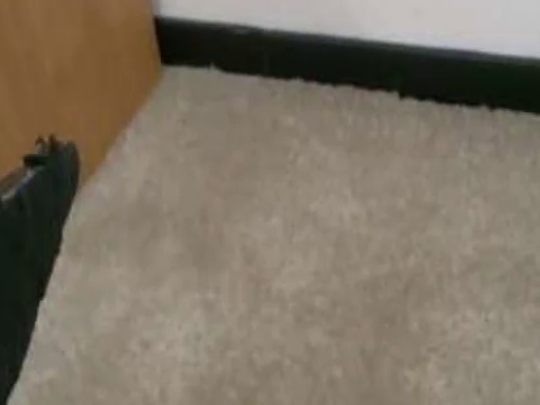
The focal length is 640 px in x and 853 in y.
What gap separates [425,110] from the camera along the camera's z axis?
68.9 centimetres

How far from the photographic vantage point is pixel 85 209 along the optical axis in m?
0.677

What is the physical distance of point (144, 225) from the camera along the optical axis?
0.647m

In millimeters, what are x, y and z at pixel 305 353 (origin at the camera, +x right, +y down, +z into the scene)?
(29, 92, 523)

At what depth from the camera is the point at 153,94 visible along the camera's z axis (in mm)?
791

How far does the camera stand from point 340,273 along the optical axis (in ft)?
1.866

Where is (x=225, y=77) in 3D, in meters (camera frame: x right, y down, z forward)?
(-0.055, -0.117, 0.787)

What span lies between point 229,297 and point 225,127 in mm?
201

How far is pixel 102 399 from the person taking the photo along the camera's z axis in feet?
1.731

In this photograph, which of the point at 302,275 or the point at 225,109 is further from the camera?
the point at 225,109

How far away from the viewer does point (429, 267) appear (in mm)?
557

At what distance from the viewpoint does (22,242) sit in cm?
10.4

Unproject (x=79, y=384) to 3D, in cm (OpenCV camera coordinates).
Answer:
(-15.9, 11.4, 54.0)

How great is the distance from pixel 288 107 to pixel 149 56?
18.6 cm

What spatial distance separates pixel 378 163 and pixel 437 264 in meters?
0.122

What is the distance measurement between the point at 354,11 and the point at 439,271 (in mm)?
251

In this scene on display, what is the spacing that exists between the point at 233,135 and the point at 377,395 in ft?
1.005

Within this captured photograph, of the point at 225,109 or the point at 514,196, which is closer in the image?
the point at 514,196

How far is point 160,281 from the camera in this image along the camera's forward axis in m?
0.596

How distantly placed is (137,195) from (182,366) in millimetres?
190

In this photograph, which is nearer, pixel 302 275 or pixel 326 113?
pixel 302 275
